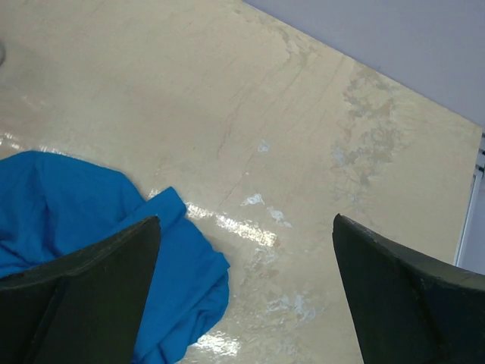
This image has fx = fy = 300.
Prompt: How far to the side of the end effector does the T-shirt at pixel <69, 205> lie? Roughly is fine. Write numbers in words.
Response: one hundred ninety-eight millimetres left

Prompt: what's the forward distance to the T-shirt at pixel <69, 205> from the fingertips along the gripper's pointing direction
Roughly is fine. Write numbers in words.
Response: one hundred twelve millimetres

